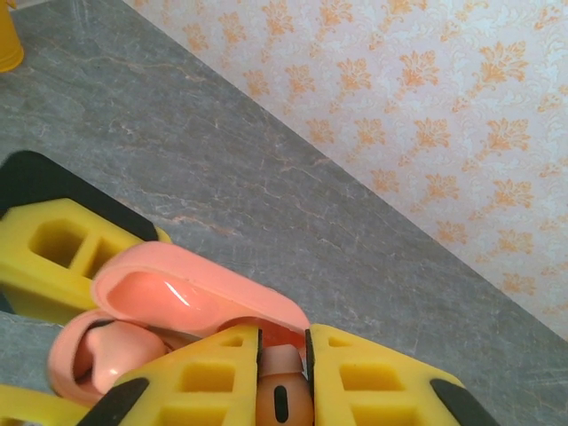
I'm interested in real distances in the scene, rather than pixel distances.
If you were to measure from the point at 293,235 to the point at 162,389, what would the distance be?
46.9 cm

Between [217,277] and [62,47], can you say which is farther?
[62,47]

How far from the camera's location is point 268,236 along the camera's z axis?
1.687 feet

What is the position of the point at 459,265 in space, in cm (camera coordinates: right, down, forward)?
(30.4, 9.9, 61.0)

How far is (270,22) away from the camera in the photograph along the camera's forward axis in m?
0.53

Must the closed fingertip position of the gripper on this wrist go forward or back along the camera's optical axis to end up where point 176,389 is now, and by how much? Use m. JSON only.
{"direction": "back", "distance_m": 0.030}

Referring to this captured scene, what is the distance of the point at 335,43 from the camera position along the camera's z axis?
497mm

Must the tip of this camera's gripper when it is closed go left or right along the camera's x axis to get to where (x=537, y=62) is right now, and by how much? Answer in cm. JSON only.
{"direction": "right", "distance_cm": 28.1}

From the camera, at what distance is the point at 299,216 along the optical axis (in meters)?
0.55

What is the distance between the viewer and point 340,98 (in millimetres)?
548

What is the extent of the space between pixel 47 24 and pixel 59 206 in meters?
0.67

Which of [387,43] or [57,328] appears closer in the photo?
[57,328]

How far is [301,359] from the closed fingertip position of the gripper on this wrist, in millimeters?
12

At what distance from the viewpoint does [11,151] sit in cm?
45.1

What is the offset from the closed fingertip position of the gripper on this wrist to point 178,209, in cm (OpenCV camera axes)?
(-15.3, -3.5, 39.5)

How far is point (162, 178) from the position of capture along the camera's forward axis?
50.4 centimetres

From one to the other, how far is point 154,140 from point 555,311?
71.6 centimetres

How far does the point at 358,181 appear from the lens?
0.63 meters

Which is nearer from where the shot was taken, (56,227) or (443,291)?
(56,227)

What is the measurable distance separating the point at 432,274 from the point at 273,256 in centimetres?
27.9

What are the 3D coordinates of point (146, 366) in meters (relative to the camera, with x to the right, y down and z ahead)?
(-0.028, 0.031, 0.068)

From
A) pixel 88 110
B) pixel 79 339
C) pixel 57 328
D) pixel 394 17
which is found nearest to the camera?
pixel 79 339

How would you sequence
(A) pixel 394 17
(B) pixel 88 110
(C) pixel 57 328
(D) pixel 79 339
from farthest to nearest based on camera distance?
1. (B) pixel 88 110
2. (A) pixel 394 17
3. (C) pixel 57 328
4. (D) pixel 79 339

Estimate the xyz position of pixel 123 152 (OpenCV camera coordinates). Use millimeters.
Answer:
(-240, -85, 505)

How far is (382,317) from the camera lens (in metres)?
0.51

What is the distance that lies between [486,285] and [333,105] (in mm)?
415

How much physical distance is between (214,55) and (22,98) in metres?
0.31
